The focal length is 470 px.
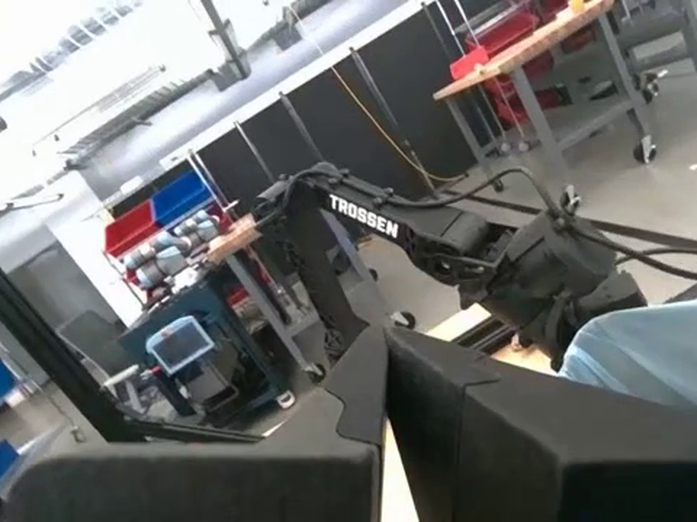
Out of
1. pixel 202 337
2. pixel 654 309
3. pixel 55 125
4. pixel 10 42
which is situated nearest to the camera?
pixel 654 309

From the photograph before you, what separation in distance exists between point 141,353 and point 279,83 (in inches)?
118.47

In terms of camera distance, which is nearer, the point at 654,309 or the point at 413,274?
the point at 654,309

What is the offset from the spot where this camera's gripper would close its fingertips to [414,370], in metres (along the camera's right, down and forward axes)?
(0.004, 0.000, -0.027)

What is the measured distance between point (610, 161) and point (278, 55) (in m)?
3.086

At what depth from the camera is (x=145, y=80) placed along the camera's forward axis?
423.0 centimetres

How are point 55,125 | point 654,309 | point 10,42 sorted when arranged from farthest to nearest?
point 55,125
point 10,42
point 654,309

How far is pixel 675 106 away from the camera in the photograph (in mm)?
3539

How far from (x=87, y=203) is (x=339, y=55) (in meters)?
2.862

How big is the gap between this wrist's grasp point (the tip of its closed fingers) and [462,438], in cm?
4.7

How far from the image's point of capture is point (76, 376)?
68.3cm

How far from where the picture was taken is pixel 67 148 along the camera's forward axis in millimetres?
4416

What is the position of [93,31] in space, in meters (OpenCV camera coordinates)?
(-1.969, -1.775, 3.552)

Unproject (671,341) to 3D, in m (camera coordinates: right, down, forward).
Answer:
(0.207, 0.052, 0.303)

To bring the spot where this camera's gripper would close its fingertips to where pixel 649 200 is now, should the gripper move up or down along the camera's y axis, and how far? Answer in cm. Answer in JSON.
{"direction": "up", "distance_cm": 34.5}

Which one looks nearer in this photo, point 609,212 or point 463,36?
point 609,212

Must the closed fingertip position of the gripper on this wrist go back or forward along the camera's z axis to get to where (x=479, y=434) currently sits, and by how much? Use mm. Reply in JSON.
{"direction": "back", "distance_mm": 50}

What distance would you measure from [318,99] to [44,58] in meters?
2.278

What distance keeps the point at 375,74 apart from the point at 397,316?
277.2 cm

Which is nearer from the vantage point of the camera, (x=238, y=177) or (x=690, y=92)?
(x=690, y=92)

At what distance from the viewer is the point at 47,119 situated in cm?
404.2

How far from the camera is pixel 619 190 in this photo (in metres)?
2.859

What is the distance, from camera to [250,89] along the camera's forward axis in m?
4.576

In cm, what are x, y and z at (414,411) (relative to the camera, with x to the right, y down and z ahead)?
(1.0, 2.2, 7.0)

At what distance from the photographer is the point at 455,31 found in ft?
14.962

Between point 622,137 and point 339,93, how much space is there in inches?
96.85

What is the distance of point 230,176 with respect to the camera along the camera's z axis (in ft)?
14.672
